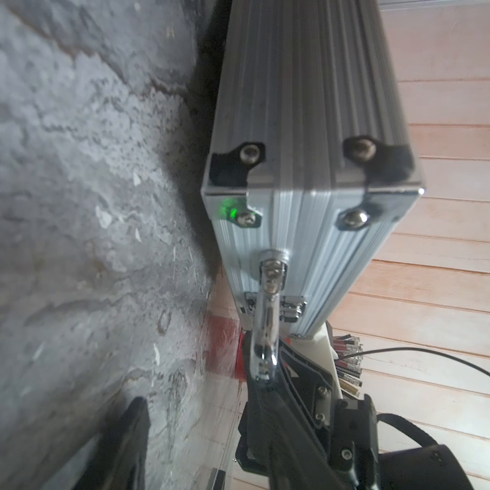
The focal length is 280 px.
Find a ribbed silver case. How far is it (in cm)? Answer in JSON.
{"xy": [307, 85], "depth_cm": 9.9}
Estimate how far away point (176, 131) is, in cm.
11.1
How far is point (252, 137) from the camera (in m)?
0.094
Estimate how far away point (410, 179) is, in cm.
7.7
